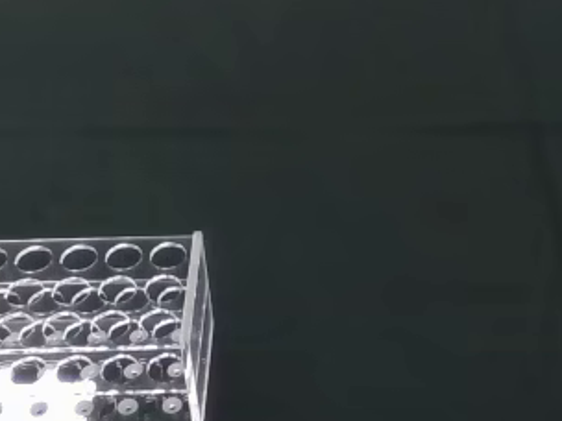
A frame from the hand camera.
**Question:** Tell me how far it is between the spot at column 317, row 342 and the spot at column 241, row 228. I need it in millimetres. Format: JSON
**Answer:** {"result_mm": 111}

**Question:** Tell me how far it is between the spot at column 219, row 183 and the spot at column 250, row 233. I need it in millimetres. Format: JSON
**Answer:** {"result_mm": 55}

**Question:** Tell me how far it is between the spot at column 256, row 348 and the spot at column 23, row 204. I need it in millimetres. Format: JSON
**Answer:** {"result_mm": 204}

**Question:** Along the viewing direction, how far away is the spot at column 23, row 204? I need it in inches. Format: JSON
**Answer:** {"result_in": 30.0}

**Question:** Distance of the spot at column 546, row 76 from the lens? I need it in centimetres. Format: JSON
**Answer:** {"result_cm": 85.4}

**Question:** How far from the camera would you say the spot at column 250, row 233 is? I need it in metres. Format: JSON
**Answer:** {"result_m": 0.735}

